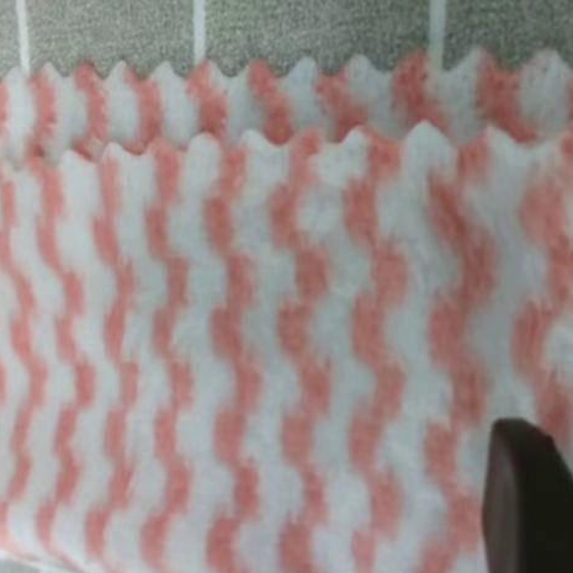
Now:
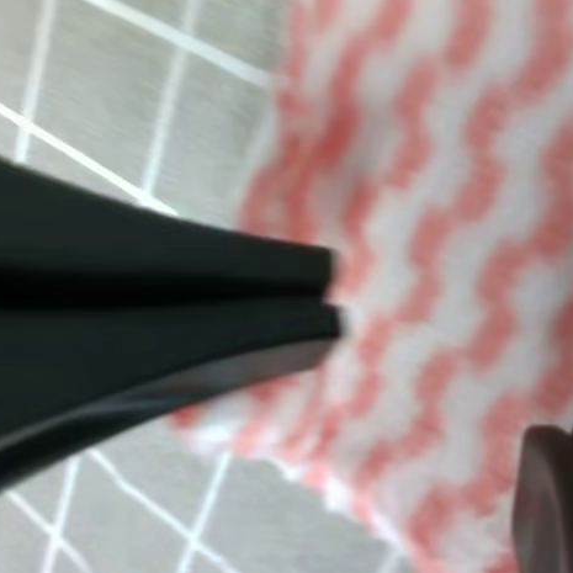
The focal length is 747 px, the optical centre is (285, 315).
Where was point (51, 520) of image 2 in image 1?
out of view
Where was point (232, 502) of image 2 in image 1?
out of view
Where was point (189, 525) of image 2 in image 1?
out of view
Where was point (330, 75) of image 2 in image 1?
out of view
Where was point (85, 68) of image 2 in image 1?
out of view
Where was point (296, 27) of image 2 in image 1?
out of view
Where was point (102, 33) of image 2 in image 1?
out of view
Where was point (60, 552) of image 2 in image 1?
out of view
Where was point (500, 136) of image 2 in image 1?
out of view
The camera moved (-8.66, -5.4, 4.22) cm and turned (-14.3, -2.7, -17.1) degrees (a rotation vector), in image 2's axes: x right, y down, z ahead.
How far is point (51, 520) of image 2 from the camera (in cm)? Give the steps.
Same point in image 1: out of view, so can't triangulate
Depth: about 24.3 cm
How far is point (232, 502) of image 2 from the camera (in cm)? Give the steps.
Same point in image 1: out of view, so can't triangulate
Depth: about 19.0 cm
